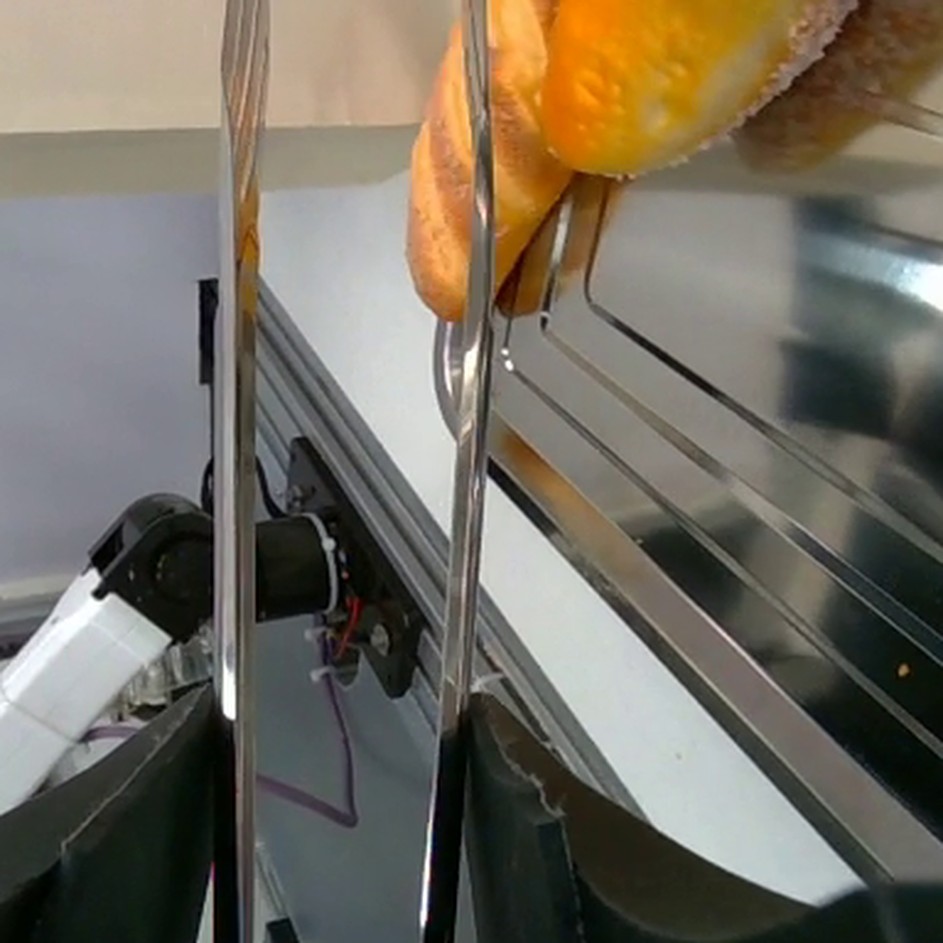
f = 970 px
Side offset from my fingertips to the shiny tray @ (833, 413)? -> Right: 5 inches.
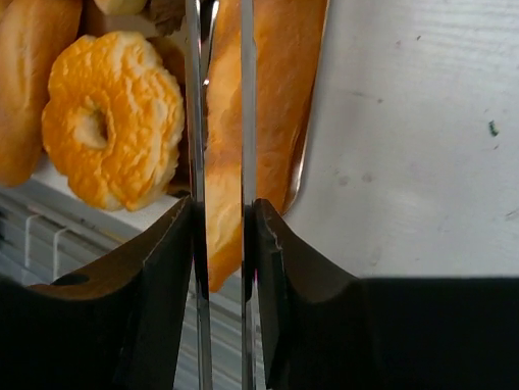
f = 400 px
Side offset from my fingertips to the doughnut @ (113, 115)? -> Left: 4 inches.
